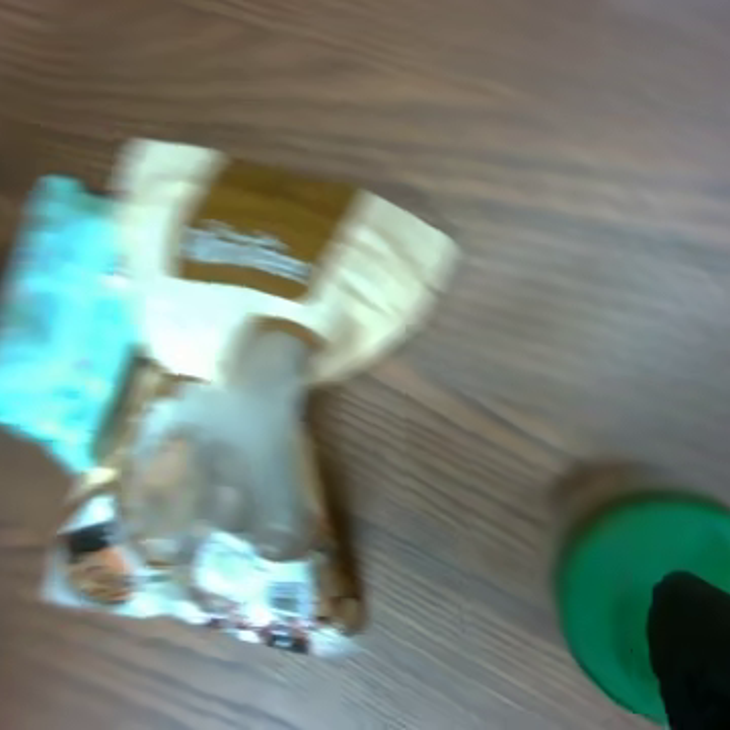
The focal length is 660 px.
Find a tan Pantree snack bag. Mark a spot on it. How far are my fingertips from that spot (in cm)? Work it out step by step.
Where the fingertips would meet: at (333, 604), depth ≈ 9.5 cm
Tan Pantree snack bag: at (288, 272), depth ≈ 25.5 cm
Forward = object depth - fingertip depth = 25.5 - 9.5 = 16.0 cm
Right of the fingertips ≈ -1.8 cm
Down from the fingertips ≈ -7.0 cm
Straight-line distance = √(forward² + right² + down²) = √(16.0² + (-1.8)² + (-7.0)²) = 17.6 cm
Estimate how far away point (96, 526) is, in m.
0.30
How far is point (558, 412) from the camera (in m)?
0.28
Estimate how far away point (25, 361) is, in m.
0.31
